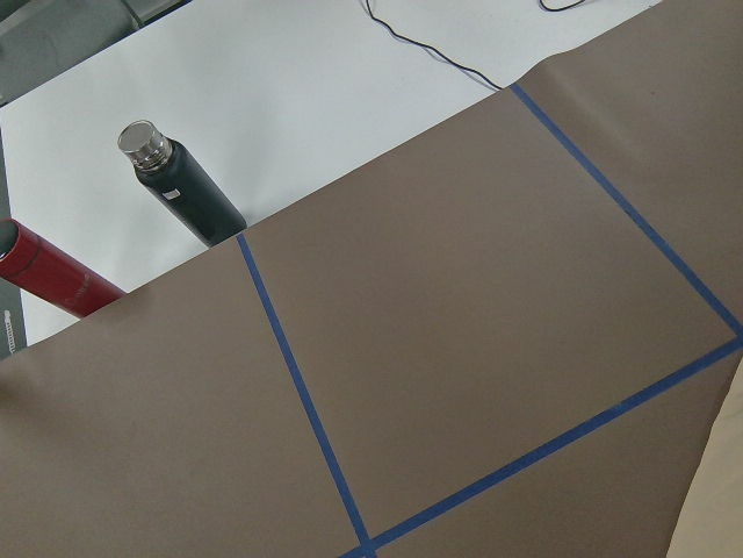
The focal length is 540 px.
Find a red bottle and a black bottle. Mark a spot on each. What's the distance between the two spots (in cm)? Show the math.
Red bottle: at (31, 262), depth ≈ 61.3 cm
Black bottle: at (168, 171), depth ≈ 65.5 cm
Difference across the image ≈ 18.0 cm
Depth difference = 65.5 − 61.3 = 4.2 cm
Distance = √(difference across the image² + depth difference²) = √(18.0² + 4.2²) = 18.5 cm
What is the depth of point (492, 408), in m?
0.525
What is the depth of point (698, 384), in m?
0.492
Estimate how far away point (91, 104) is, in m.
1.042
